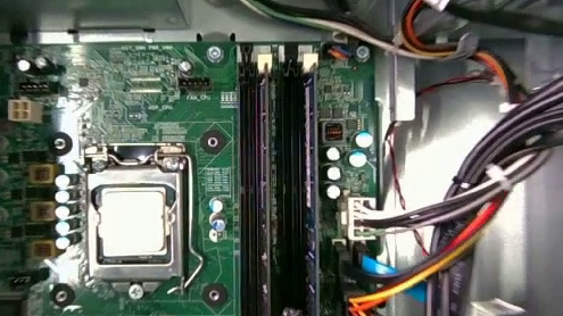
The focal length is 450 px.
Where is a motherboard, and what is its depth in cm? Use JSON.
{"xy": [104, 207], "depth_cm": 21.7}
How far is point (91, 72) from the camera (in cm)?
22.3
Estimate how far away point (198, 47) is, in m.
0.223
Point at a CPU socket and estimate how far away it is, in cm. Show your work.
Location: (139, 183)
Edges: (138, 144), (141, 283)
Size in the image = √((141 - 138)² + (283 - 144)²) = 139 px
Real size ≈ 6.7 cm
Depth = focal length × real size / size in the image = 450 × 6.7 / 139 = 21.7 cm
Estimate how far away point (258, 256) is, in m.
0.218
